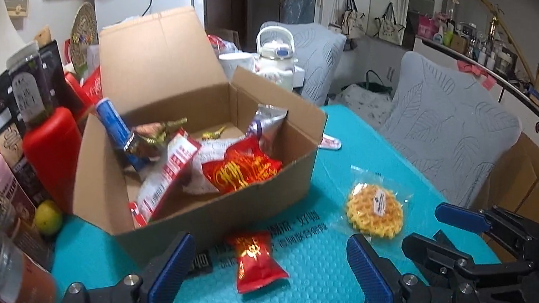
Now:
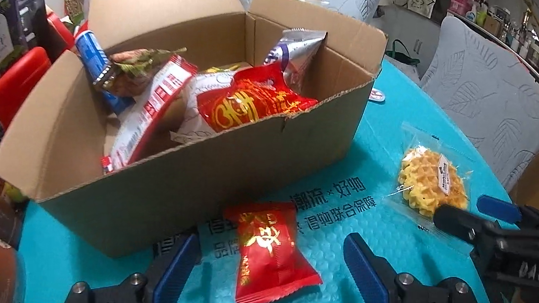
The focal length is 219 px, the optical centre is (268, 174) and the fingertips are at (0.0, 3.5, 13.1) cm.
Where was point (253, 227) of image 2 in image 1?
[244, 246]
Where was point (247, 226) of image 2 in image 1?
[240, 245]
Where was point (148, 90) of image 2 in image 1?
[164, 156]
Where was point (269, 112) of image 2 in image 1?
[250, 174]
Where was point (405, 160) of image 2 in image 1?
[350, 195]
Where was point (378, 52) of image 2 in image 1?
[321, 126]
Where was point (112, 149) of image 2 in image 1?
[138, 198]
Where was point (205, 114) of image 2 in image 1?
[208, 176]
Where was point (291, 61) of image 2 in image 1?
[263, 134]
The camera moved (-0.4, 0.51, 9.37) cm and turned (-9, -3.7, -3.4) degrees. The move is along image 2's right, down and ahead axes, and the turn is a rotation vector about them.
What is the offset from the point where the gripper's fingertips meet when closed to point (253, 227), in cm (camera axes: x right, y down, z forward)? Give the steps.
Match in image 1: (244, 246)
Lens distortion: too large to triangulate
Estimated depth ≈ 12.7 cm
Right of the camera = (x − centre x) × depth ÷ focal length = (253 − 268) × 12.7 ÷ 219 = -0.9 cm
Down from the camera = (y − centre y) × depth ÷ focal length = (227 − 174) × 12.7 ÷ 219 = 3.1 cm
Offset = (right, down, depth) − fingertips = (-0.9, 3.1, 12.7) − (0.0, 3.5, 13.1) = (-0.9, -0.4, -0.4) cm
Is that point where the fingertips would close? yes
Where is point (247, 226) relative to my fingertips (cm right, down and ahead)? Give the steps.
Match in image 1: (240, 245)
Lens distortion: too large to triangulate
Estimated depth ≈ 12.9 cm
Right of the camera = (x − centre x) × depth ÷ focal length = (247 − 268) × 12.9 ÷ 219 = -1.2 cm
Down from the camera = (y − centre y) × depth ÷ focal length = (226 − 174) × 12.9 ÷ 219 = 3.1 cm
Offset = (right, down, depth) − fingertips = (-1.2, 3.1, 12.9) − (0.0, 3.5, 13.1) = (-1.2, -0.4, -0.2) cm
Is that point where the fingertips would close? yes
